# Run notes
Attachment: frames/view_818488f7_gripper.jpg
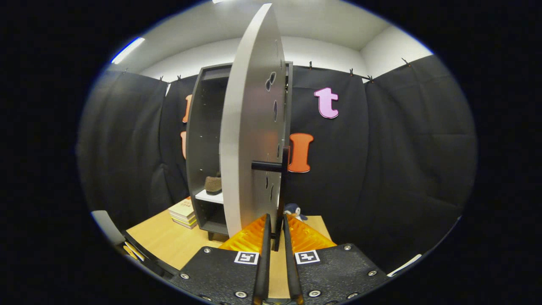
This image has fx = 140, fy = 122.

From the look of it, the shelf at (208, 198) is 18.5in from the camera.
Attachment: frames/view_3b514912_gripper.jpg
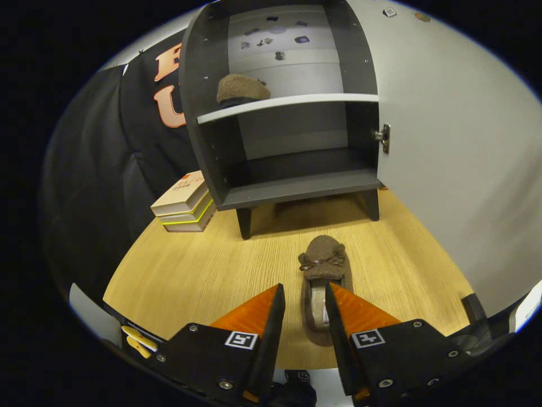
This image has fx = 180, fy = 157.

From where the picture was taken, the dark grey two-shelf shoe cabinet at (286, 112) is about 19.5in away.
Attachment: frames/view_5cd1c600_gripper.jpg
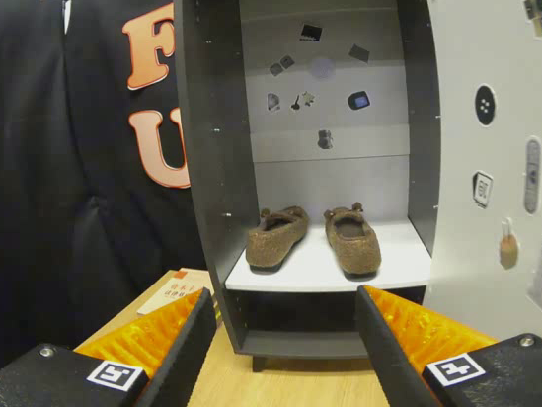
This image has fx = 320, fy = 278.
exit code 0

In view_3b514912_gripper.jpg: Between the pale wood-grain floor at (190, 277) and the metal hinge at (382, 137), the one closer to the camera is the metal hinge.
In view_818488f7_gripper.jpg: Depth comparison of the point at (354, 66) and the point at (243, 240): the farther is the point at (354, 66).
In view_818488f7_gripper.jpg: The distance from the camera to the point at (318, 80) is 32.1in.
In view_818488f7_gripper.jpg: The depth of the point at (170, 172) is 38.1in.
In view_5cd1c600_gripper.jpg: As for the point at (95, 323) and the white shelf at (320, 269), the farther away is the point at (95, 323).
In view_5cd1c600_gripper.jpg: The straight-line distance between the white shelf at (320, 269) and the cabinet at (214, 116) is 13.2in.
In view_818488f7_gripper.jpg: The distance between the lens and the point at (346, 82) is 30.9in.
